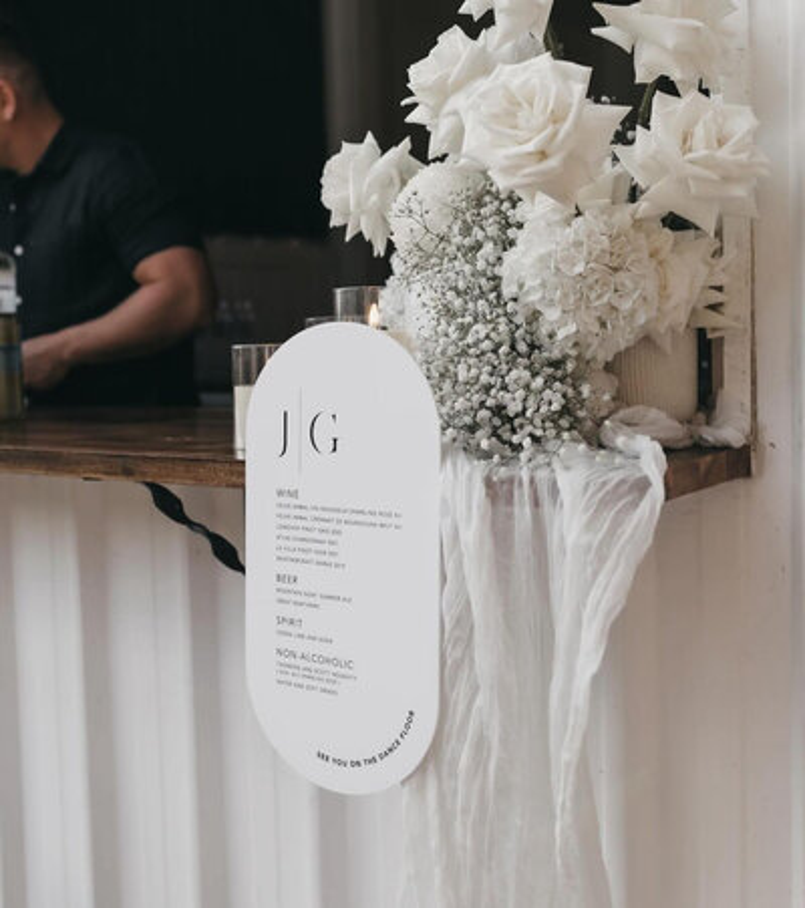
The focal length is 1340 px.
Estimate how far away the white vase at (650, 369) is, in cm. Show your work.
Opposite edges: (686, 328), (686, 421)
Real size ~ 7.5 cm
Size in the image = 421 - 328 = 93 px
Depth = focal length * real size / size in the image = 1340 * 7.5 / 93 = 108.1 cm
